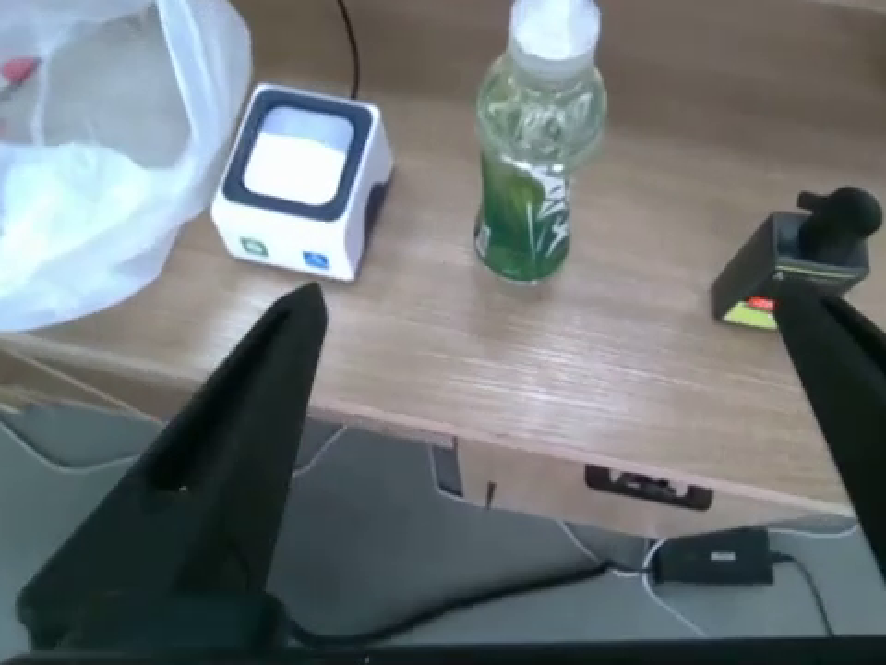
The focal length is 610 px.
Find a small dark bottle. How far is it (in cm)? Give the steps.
Position in the image: (807, 248)
Endpoints: (717, 317), (877, 204)
Size in the image = √((877 - 717)² + (317 - 204)²) = 196 px
Real size ≈ 13.2 cm
Depth = focal length · real size / size in the image = 610 · 13.2 / 196 = 41.1 cm
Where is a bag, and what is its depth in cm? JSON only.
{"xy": [78, 93], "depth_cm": 49.3}
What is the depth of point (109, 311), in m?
0.432
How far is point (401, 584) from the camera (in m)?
1.053
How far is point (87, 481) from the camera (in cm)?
109.3
